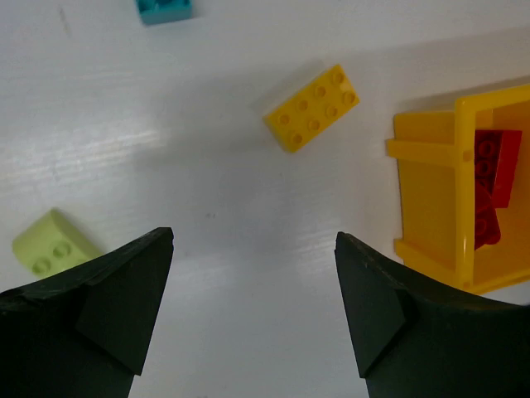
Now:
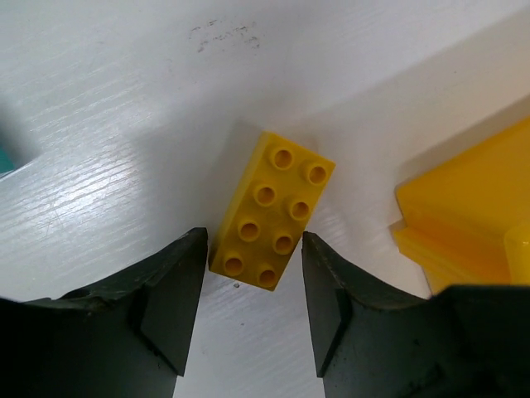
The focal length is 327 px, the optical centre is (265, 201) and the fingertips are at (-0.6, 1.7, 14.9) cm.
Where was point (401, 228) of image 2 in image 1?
[392, 140]
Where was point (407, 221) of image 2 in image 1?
[397, 137]
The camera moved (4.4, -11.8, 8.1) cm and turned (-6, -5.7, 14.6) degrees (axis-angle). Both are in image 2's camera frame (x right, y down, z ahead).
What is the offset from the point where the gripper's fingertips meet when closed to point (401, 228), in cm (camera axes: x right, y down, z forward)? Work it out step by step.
In image 1: (392, 140)
Lens distortion: small
With the camera's turn undone = (392, 140) rotated by (6, 5.7, -14.6) degrees = (410, 63)
Disparity in y = 63 − 228 = -165 px
Pixels from centre = 63 − 201 = -138 px
Depth = (focal length × move down − pixels from centre × move ahead) ÷ disparity = (327 × (-11.8) − (-138) × 8.1) ÷ (-165) = (-3858.6 − (-1117.8)) ÷ (-165) = -2740.8 ÷ (-165) = 16.6 cm
Right of the camera = (x − centre x) × depth ÷ focal length = (401 − 265) × 16.6 ÷ 327 = 6.9 cm
Down from the camera = (y − centre y) × depth ÷ focal length = (228 − 201) × 16.6 ÷ 327 = 1.4 cm
From the fingertips = (right, down, depth) − fingertips = (6.9, 1.4, 16.6) − (-0.6, 1.7, 14.9) = (7.5, -0.3, 1.7) cm
Between the fingers? no
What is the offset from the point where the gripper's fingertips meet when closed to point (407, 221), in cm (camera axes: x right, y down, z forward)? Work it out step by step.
In image 1: (397, 137)
Lens distortion: small
With the camera's turn undone = (397, 137) rotated by (6, 5.7, -14.6) degrees = (414, 59)
Disparity in y = 59 − 221 = -162 px
Pixels from centre = 59 − 201 = -142 px
Depth = (focal length × move down − pixels from centre × move ahead) ÷ disparity = (327 × (-11.8) − (-142) × 8.1) ÷ (-162) = (-3858.6 − (-1150.2)) ÷ (-162) = -2708.4 ÷ (-162) = 16.7 cm
Right of the camera = (x − centre x) × depth ÷ focal length = (407 − 265) × 16.7 ÷ 327 = 7.3 cm
Down from the camera = (y − centre y) × depth ÷ focal length = (221 − 201) × 16.7 ÷ 327 = 1.0 cm
From the fingertips = (right, down, depth) − fingertips = (7.3, 1.0, 16.7) − (-0.6, 1.7, 14.9) = (7.9, -0.7, 1.8) cm
Between the fingers? no
